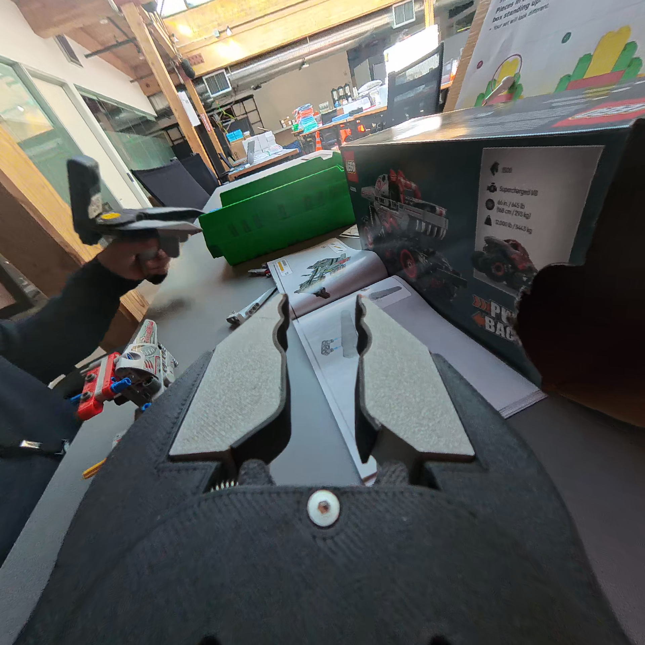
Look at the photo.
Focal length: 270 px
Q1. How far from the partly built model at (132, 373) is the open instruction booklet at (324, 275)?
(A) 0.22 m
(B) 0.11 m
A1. (A)

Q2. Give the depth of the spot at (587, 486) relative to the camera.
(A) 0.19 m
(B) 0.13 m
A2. (B)

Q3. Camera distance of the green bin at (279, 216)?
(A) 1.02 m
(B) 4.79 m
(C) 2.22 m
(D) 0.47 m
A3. (D)

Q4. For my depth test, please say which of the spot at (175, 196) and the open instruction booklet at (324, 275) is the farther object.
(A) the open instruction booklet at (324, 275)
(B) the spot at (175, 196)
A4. (B)

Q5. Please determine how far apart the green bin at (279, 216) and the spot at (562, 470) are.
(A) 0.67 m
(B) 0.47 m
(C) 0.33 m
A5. (B)

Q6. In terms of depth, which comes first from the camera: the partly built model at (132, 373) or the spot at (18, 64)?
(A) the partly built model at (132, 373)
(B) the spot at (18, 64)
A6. (A)

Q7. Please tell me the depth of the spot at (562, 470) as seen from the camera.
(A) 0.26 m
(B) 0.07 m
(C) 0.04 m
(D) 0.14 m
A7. (D)

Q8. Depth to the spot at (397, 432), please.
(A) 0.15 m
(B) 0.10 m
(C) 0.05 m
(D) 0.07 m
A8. (D)

